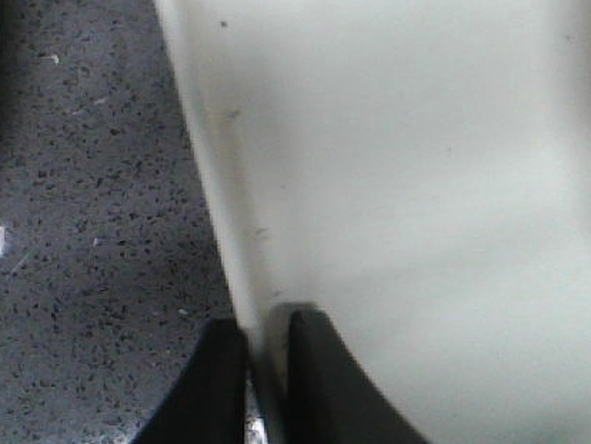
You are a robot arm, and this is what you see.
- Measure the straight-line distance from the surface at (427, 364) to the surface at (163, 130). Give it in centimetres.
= 15.9
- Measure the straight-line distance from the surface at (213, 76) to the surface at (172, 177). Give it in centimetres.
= 13.8
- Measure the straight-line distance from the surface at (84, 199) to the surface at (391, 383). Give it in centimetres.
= 16.0
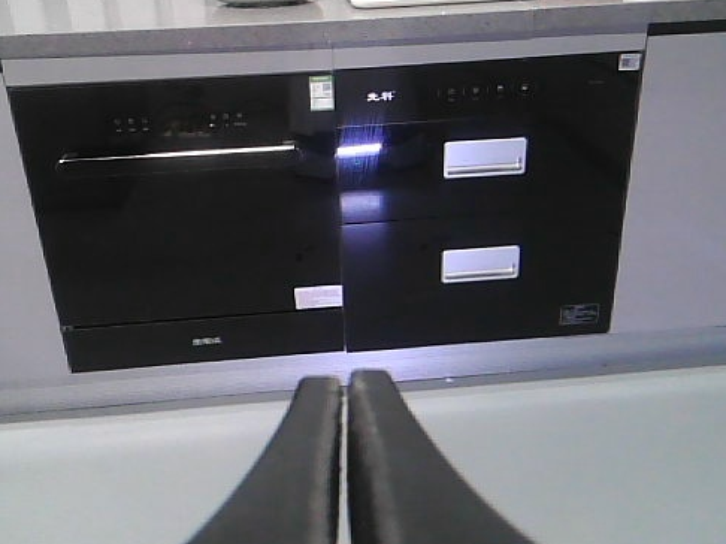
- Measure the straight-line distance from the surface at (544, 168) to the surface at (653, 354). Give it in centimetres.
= 55.7
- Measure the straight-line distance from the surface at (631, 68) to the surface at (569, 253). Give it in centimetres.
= 39.4
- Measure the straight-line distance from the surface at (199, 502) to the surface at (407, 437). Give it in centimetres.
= 138.2
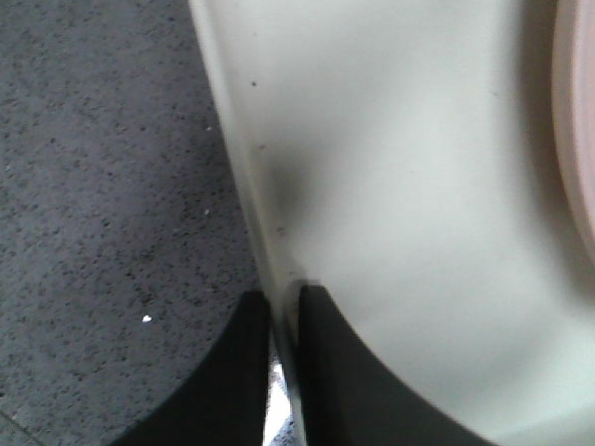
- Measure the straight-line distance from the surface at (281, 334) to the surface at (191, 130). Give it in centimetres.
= 17.8
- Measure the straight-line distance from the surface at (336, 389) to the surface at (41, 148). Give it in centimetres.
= 25.0
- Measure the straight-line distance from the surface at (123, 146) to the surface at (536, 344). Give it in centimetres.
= 22.4
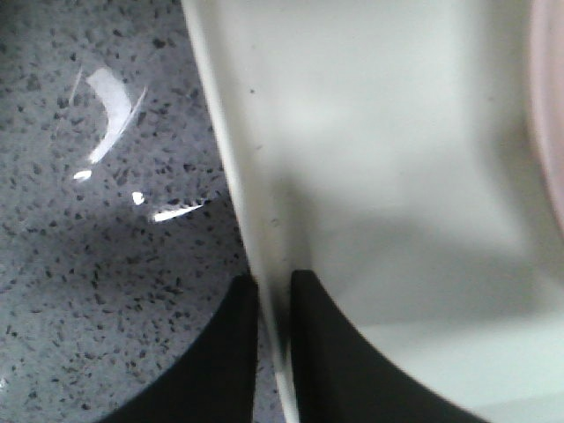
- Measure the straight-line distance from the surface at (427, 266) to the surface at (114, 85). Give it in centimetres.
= 9.9
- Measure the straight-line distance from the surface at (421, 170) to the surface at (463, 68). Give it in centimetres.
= 2.7
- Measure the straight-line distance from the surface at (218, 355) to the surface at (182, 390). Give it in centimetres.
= 1.2
